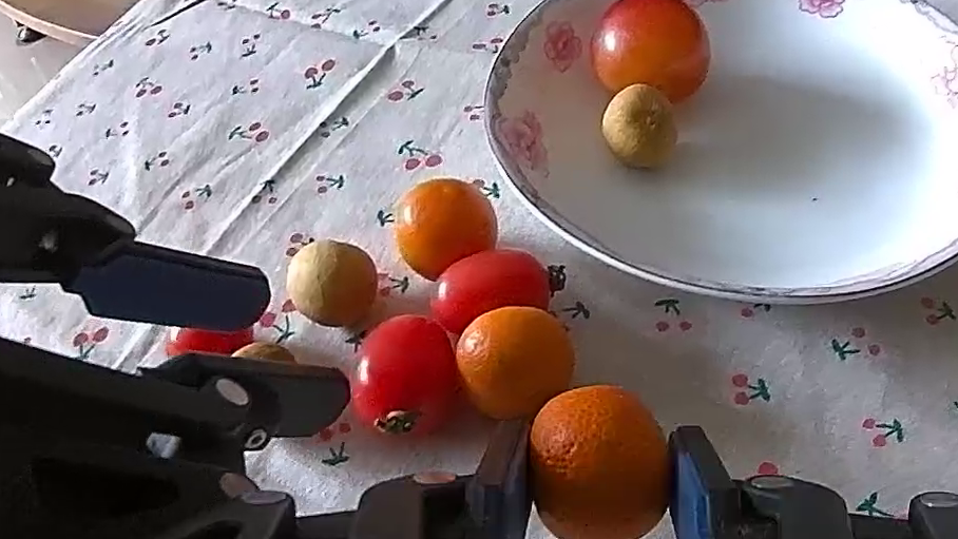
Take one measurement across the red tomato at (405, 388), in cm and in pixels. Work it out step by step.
Actual span ~ 3.3 cm
Opposite edges: (405, 315), (405, 434)
Apparent span = 434 - 315 = 119 px
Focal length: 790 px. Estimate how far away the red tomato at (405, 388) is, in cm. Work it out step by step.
Distance from the camera = focal length * actual span / apparent span = 790 * 3.3 / 119 = 21.9 cm
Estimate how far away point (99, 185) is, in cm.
28.5
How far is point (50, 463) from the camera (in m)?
0.083
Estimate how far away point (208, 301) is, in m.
0.173
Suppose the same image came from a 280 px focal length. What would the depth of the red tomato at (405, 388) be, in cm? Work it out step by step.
Distance from the camera = focal length * actual span / apparent span = 280 * 3.3 / 119 = 7.8 cm
